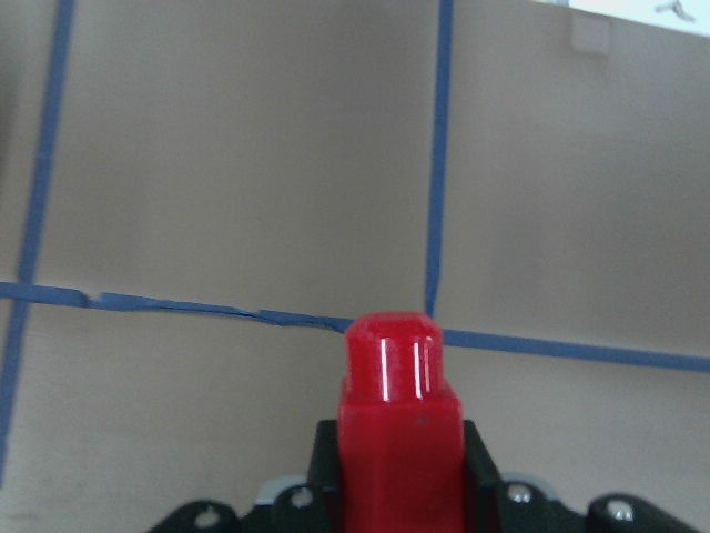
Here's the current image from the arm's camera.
Camera distance of the point at (525,419)? Use m. Return JSON. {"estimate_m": 0.319}
Length of the straight line joining the point at (687,503) and the point at (470,493)? Use m. Return JSON. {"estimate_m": 0.288}
How far into the scene is the point at (687,503), counting from the camera? Use m. Return JSON. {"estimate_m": 0.328}
Which is closer: the point at (364,240), the point at (470,493)? Return JSON. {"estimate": "point at (470,493)"}
If you measured straight from the point at (525,419) to the point at (500,303) with a ruler, what would you get? Use m. Return JSON. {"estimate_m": 0.072}
